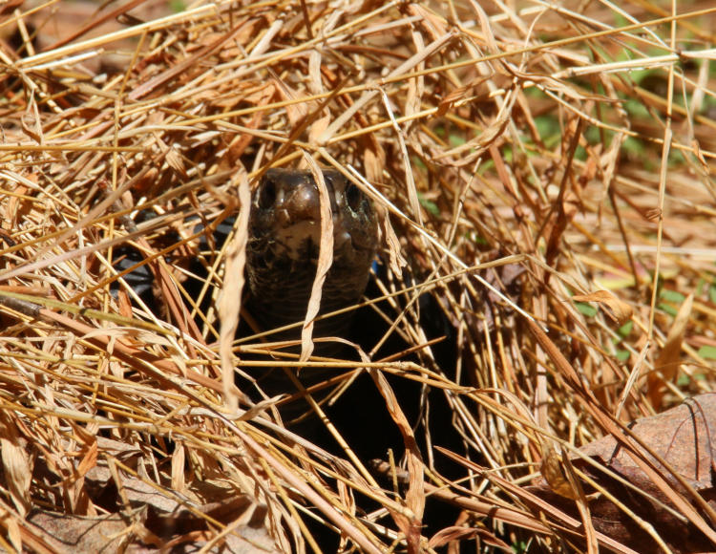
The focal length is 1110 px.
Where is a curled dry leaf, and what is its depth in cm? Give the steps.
Pixel: (610, 303)
Opposite edges: (575, 294), (631, 315)
Size in pixels = √((631 − 575)² + (315 − 294)²) = 60 px
True size ≈ 1.1 cm
Distance from the camera = focal length × true size / size in pixels = 1110 × 1.1 / 60 = 20.4 cm
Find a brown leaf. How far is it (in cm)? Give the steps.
Pixel: (321, 257)
Opposite edges: (307, 358), (317, 163)
Size in pixels = √((317 − 307)² + (358 − 163)²) = 195 px
True size ≈ 3.4 cm
Distance from the camera = focal length × true size / size in pixels = 1110 × 3.4 / 195 = 19.4 cm
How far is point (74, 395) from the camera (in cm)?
19.0
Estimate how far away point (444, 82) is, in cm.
26.4
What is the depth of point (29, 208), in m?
0.223
